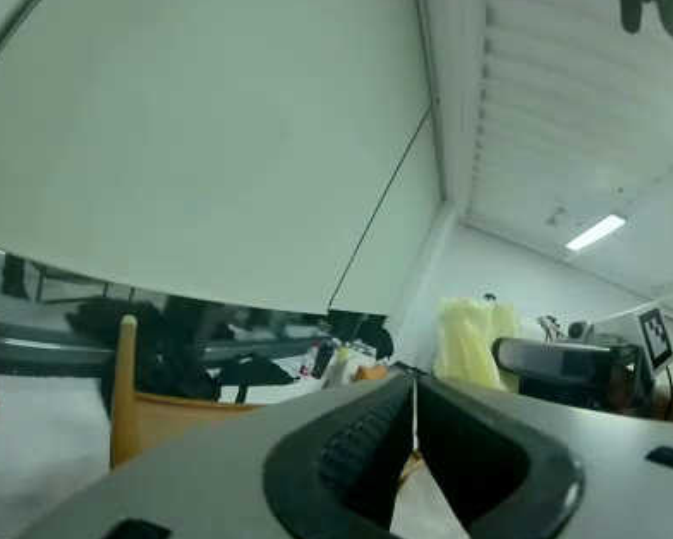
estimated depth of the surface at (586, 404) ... 137 millimeters
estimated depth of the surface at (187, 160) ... 658 millimeters
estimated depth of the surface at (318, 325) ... 2528 millimeters
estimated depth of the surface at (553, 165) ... 1850 millimeters
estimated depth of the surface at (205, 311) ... 960 millimeters
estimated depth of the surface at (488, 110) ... 1804 millimeters
